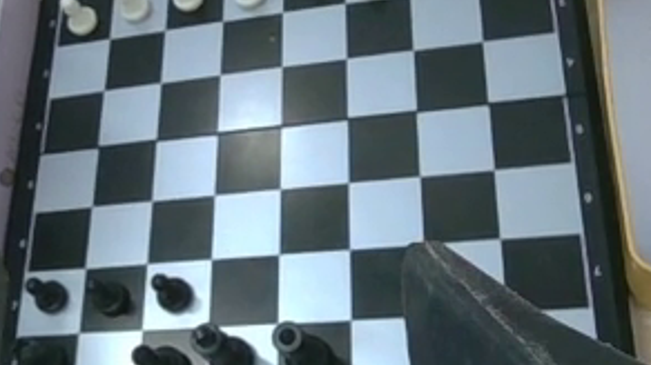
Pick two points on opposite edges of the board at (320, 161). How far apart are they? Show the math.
Actual span ≈ 28.1 cm
Endpoints: (11, 207), (602, 120)
Span in pixels = sqrt((602 - 11)^2 + (207 - 120)^2) = 597 px
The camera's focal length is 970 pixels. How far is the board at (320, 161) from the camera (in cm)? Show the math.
Distance = focal length * actual span / span in pixels = 970 * 28.1 / 597 = 45.7 cm
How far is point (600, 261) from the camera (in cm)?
38.4
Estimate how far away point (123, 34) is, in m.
0.511
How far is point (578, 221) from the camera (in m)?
0.394
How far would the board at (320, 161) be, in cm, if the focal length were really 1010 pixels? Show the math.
Distance = focal length * actual span / span in pixels = 1010 * 28.1 / 597 = 47.5 cm
